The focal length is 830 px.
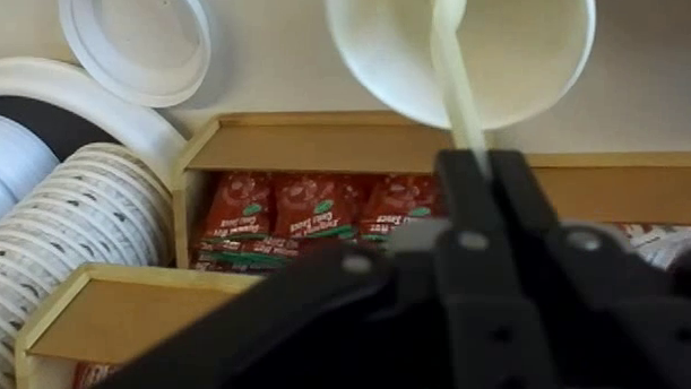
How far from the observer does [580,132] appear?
0.407 meters

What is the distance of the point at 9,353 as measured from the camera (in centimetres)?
39.4

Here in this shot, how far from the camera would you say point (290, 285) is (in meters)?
0.116

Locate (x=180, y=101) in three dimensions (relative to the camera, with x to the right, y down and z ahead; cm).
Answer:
(-9.4, -5.3, 46.5)

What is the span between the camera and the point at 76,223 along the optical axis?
0.447 metres

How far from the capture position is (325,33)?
0.423 metres

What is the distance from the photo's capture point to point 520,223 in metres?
0.140

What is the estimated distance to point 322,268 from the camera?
120 millimetres

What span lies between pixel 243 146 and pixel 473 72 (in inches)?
7.00

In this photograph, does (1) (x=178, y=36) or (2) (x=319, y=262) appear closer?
(2) (x=319, y=262)

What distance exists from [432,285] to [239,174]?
1.073ft

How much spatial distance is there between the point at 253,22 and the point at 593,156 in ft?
0.613

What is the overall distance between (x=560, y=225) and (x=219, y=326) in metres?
0.060

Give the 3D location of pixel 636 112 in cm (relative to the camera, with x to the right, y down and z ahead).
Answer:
(13.6, -3.9, 39.0)

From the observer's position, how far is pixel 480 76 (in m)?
0.308

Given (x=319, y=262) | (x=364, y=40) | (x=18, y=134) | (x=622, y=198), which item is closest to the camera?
(x=319, y=262)

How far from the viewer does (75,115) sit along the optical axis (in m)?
0.496

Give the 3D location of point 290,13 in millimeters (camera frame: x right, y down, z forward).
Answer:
(-29, -94, 423)

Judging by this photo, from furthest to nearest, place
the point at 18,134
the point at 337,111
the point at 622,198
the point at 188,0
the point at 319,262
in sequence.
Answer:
1. the point at 18,134
2. the point at 337,111
3. the point at 188,0
4. the point at 622,198
5. the point at 319,262

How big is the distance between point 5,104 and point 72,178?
0.082 m

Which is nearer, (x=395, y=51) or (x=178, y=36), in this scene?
(x=395, y=51)

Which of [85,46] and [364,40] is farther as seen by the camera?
[85,46]

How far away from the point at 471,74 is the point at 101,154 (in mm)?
262
